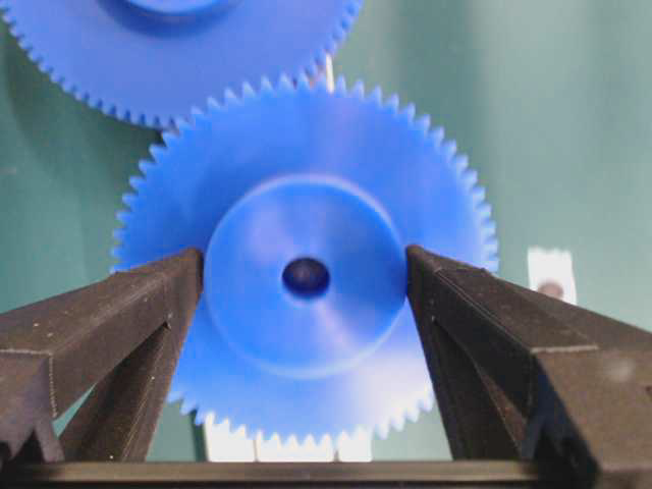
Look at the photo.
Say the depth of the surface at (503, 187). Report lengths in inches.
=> 8.3 in
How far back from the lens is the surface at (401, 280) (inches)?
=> 5.8 in
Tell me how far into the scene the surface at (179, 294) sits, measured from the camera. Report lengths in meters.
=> 0.130 m
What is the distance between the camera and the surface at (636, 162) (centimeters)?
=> 20.6 cm
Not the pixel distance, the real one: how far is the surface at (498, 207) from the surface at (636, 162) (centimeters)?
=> 4.5 cm
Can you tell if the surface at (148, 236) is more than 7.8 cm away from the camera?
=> yes
